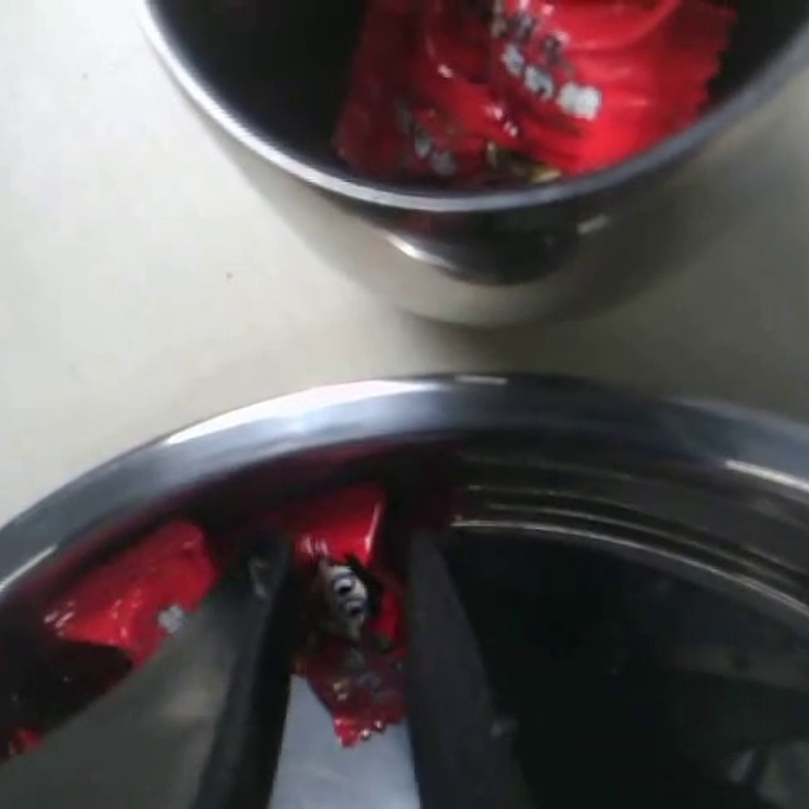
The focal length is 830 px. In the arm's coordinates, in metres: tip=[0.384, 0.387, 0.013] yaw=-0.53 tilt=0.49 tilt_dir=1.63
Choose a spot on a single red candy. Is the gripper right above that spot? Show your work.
Single red candy: pixel (348, 609)
Going straight down, the gripper lands at: (354, 592)
Offset right in the image ≈ 0.001 m
Offset up in the image ≈ 0.000 m
Image right, in the arm's axes = (cos(yaw), sin(yaw)) = (cos(-0.53), sin(-0.53)) = (0.863, -0.506)
Image up, in the arm's axes = (-sin(yaw), cos(yaw)) = (0.506, 0.863)
Move = offset right * image right + offset up * image up = 0.001 * (0.863, -0.506) + 0.000 * (0.506, 0.863) = (0.001, -0.001) m
New position = tip + move = (0.384, 0.387) + (0.001, -0.001) = (0.385, 0.386) m
Distance to move = sqrt(0.001^2 + (-0.001)^2) = 0.001 m
Lined up (within 0.02 m)? 0.001 < 0.02, so yes
